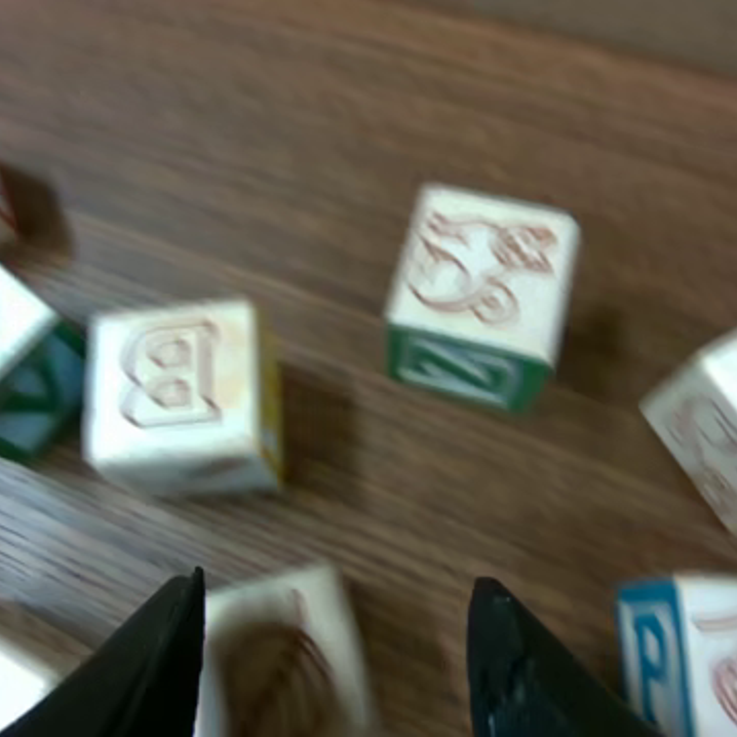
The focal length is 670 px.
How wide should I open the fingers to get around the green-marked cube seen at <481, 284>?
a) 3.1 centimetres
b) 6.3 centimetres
a

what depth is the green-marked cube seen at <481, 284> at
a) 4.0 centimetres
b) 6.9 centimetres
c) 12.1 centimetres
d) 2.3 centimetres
c

